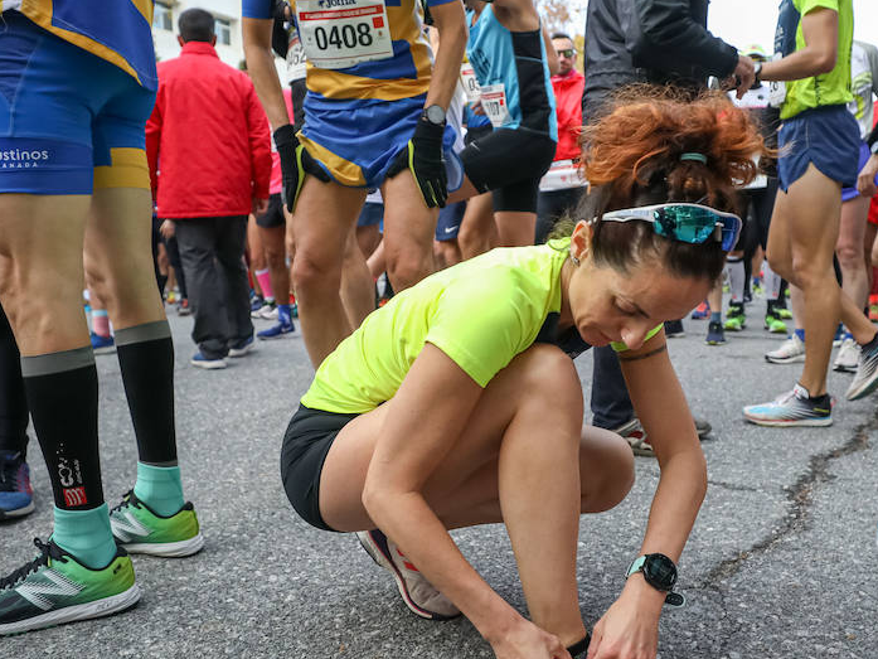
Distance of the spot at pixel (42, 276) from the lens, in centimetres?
About 172.9cm from the camera.

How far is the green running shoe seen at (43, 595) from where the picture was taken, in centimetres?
Roughly 167.5cm from the viewpoint.

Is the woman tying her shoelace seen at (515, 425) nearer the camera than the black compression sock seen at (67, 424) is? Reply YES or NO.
YES

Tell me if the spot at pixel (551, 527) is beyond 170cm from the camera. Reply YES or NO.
NO

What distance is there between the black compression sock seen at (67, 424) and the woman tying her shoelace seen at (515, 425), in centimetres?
Roughly 81.6cm.

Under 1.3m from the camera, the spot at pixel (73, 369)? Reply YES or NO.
NO

